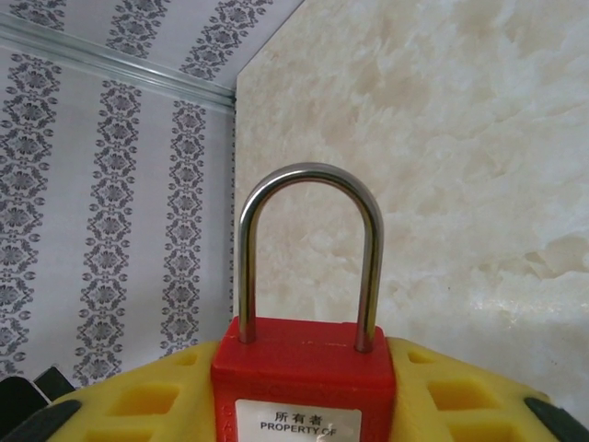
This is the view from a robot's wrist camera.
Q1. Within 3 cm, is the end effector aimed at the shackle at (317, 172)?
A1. no

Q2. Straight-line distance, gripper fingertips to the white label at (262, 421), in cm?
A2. 2

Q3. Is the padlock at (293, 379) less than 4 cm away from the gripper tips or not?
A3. yes

